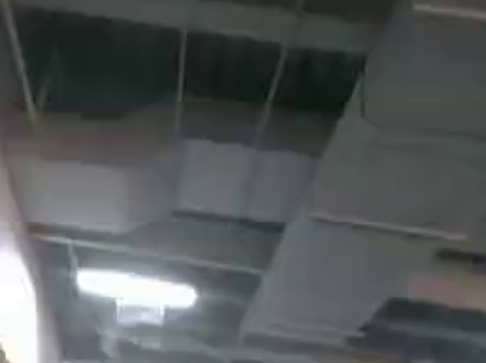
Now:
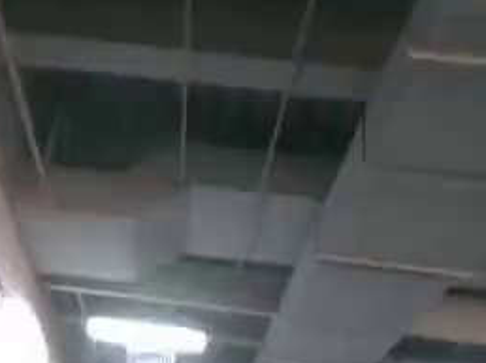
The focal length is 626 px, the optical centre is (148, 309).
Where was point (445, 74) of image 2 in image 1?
[449, 28]
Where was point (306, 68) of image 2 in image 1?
[308, 18]
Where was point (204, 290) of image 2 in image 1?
[195, 245]
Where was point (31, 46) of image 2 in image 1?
out of view
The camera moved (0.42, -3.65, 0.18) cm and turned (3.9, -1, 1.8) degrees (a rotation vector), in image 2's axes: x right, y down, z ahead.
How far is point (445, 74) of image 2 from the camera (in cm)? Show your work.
In image 1: (449, 28)
Lens distortion: small
Without the rotation = (449, 28) rotated by (-3.9, 1, -1.8) degrees = (446, 66)
Parallax in y = 66 - 74 = -8 px, too small to triangulate
Depth by eye ~ 280.2 cm
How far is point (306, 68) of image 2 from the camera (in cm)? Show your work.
In image 1: (308, 18)
Lens distortion: small
Without the rotation = (308, 18) rotated by (-3.9, 1, -1.8) degrees = (307, 62)
Parallax in y = 62 - 68 = -6 px, too small to triangulate
Depth by eye ~ 347.8 cm
